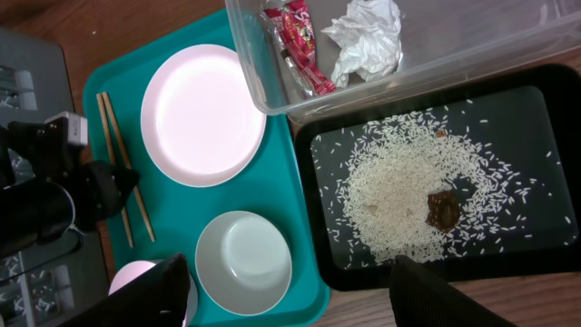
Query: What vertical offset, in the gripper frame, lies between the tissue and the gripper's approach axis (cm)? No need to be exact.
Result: 7 up
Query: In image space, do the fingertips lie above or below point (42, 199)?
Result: below
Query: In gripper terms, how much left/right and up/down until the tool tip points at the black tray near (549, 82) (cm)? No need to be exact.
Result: 25 to the right and 2 up
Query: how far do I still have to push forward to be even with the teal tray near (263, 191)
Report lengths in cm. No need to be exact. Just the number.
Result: 26
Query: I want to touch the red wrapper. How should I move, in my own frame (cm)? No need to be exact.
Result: 0 to the right, 8 up and 32 forward
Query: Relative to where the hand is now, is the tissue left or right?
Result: right
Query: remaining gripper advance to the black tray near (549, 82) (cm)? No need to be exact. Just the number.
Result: 22
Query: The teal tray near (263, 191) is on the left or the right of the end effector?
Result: left
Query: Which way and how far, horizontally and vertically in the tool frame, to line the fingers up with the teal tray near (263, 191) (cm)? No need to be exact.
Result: 3 to the left and 12 down
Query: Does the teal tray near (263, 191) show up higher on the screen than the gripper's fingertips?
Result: yes
